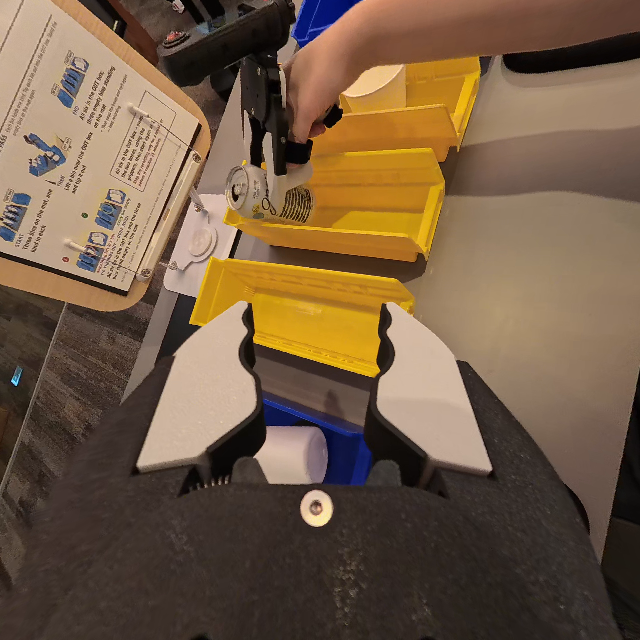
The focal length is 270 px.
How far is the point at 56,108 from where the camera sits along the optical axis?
0.320 meters

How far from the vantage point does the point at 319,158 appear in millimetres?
361

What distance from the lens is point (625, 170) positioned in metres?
0.304

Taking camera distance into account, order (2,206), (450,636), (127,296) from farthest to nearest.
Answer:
(127,296) > (2,206) > (450,636)

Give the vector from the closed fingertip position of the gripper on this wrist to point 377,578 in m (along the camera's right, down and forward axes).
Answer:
(0.010, 0.048, -0.103)

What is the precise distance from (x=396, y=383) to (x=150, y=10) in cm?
429.4

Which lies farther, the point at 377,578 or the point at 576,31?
the point at 576,31

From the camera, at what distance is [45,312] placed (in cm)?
237.6

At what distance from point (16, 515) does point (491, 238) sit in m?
3.321

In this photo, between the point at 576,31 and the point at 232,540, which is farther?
the point at 576,31

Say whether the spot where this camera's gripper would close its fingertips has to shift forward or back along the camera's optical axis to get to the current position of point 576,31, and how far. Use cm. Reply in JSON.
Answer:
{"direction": "forward", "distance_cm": 6.5}

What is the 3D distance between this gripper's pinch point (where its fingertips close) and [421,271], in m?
0.279

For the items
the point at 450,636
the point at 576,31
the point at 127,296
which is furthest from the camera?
the point at 127,296

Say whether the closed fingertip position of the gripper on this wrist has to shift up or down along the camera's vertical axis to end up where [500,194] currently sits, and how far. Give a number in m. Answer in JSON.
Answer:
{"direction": "up", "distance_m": 0.158}

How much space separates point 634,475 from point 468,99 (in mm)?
507

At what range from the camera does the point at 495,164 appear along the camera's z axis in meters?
0.364

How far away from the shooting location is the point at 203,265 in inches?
21.94

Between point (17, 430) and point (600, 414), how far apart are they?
3.462 meters

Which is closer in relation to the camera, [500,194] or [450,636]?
[450,636]

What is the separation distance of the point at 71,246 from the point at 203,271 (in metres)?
0.215

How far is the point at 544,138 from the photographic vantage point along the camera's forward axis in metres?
0.345

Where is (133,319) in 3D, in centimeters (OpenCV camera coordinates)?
(-126.3, -0.1, 181.5)

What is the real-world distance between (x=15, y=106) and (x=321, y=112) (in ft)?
1.129

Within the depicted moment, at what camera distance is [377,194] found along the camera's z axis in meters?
0.389

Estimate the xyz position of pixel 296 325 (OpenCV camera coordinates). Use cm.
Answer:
(-3.8, 1.0, 44.0)

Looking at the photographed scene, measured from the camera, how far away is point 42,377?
218.3 cm

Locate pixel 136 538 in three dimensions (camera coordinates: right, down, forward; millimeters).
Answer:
(-31, 37, 45)
